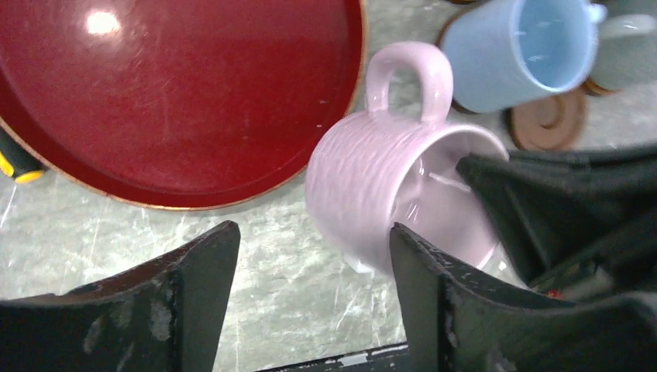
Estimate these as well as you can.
To line up with the screwdriver at pixel [21, 167], the gripper must shift left.
Projected onto the approach axis, the distance from the fingertips to the screwdriver at pixel [21, 167] comes to 8.4 cm.
